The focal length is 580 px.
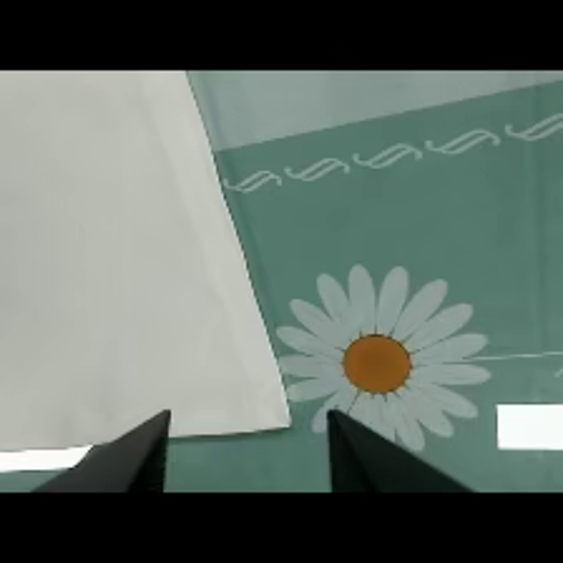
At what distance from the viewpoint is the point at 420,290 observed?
0.314 meters

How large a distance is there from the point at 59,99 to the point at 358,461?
10.30 inches

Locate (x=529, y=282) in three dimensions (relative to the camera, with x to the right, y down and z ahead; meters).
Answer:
(0.147, -0.016, 0.299)

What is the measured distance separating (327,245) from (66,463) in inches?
10.11

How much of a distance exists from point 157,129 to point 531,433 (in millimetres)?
271

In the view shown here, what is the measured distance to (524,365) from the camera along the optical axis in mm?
317

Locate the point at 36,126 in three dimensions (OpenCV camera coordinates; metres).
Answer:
(-0.118, -0.107, 0.329)

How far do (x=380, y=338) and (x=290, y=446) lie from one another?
3.84 inches

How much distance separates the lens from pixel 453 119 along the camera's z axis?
27.6 centimetres

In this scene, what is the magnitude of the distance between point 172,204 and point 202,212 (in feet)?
0.060

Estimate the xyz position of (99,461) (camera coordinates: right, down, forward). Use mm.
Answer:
(-37, 38, 148)

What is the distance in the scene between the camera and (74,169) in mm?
334

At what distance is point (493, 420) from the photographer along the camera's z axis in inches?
13.14

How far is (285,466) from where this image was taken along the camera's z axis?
0.382m

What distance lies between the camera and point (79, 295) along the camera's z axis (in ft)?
1.208

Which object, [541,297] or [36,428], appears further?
[36,428]

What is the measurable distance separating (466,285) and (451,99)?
9.5 cm

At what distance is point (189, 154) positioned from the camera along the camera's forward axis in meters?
0.313

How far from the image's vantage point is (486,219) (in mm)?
291
